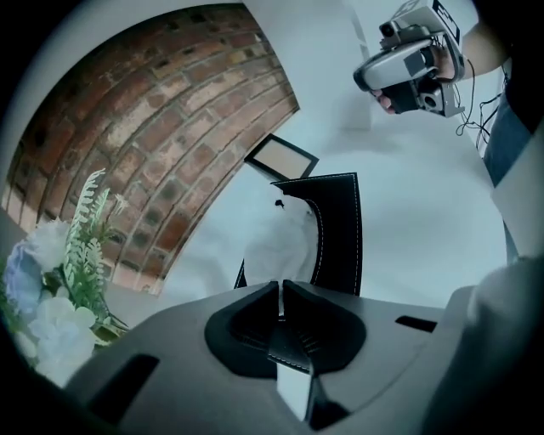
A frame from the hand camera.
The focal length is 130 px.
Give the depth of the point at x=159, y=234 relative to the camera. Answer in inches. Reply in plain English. Maybe 9.8 inches.
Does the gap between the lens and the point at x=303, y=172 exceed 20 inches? No.
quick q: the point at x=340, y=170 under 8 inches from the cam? No.
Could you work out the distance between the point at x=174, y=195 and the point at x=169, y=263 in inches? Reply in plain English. I'd say 7.4 inches.
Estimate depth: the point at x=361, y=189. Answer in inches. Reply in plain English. Approximately 9.1 inches.
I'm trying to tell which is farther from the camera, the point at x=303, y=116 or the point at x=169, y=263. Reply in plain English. The farther one is the point at x=303, y=116.
